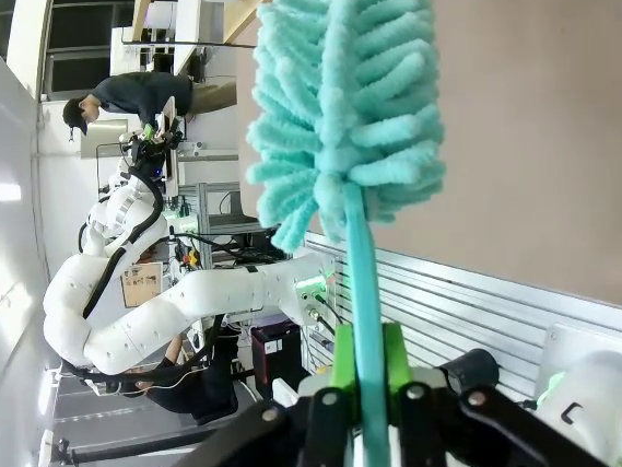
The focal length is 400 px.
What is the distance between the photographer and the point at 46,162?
16.082ft

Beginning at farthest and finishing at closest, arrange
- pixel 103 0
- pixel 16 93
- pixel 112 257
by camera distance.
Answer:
1. pixel 103 0
2. pixel 16 93
3. pixel 112 257

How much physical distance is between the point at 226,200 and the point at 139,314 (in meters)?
1.879

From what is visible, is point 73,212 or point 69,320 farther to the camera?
point 73,212

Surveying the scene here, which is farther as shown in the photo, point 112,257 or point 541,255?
point 112,257

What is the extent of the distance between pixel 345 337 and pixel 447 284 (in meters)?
0.555

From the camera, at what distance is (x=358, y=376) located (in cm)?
11.7

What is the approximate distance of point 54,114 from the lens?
15.996 ft

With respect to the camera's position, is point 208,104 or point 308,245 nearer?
point 308,245

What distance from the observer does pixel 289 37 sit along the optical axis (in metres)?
0.139

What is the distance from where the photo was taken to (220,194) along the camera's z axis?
2562 mm

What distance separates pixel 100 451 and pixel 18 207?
496.2 cm

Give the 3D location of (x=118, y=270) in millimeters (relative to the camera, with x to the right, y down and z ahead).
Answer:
(-486, 92, 923)

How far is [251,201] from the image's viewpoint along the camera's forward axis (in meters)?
1.079

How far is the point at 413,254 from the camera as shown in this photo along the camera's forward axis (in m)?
0.538

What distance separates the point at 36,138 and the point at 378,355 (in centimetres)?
635.2

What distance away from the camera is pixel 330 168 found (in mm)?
138

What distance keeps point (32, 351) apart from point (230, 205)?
10.974 feet

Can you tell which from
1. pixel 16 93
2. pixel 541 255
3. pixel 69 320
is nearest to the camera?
pixel 541 255

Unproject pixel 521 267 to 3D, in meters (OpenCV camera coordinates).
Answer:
(0.229, 0.036, 0.390)

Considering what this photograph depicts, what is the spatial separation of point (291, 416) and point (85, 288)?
0.924 meters

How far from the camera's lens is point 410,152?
134mm

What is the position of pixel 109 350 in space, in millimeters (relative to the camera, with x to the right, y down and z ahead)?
(-433, 249, 756)
